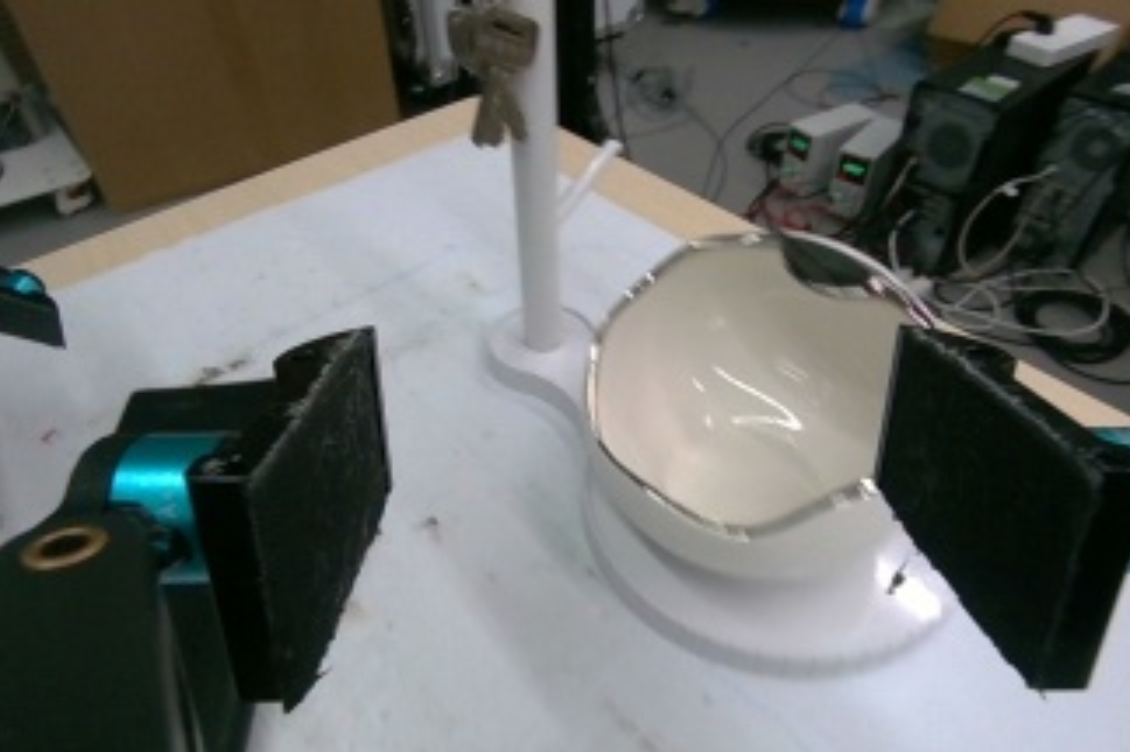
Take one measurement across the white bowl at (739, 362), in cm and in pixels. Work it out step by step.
True size ≈ 13.1 cm
Edge pixels: (729, 572), (762, 235)
Size in the image = √((762 - 729)² + (572 - 235)²) = 339 px
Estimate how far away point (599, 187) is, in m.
0.573
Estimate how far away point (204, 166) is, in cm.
182.5
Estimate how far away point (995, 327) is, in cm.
138.6
